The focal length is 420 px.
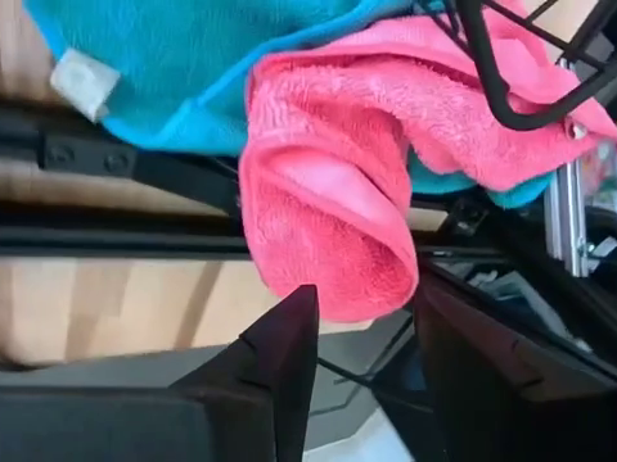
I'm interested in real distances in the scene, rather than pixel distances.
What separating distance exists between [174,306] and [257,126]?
19.0 cm

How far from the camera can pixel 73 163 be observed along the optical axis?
186 mm

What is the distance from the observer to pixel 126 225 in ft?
0.758

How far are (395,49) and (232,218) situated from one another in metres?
0.141

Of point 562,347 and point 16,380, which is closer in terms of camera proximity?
point 562,347

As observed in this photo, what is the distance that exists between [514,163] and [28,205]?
10.55 inches

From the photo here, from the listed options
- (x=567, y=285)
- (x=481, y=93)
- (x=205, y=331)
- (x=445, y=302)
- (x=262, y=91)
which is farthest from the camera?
(x=205, y=331)

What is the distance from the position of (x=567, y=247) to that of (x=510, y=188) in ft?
0.216

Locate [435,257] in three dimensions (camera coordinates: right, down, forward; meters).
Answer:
(0.104, 0.022, 0.335)

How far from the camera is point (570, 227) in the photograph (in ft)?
0.913

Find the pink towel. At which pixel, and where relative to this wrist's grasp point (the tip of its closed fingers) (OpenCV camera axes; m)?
(330, 205), offset (-0.008, -0.029, 0.050)

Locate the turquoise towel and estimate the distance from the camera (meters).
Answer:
(176, 64), 0.191 meters

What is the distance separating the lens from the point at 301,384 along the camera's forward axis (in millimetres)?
78

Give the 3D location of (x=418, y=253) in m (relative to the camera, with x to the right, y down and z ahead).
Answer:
(0.089, 0.018, 0.332)

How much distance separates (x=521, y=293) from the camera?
29.1 centimetres

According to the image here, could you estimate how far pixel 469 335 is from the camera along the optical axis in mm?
74

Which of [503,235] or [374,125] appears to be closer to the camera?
[374,125]

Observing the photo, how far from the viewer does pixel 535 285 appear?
282mm

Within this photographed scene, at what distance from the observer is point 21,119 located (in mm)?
171
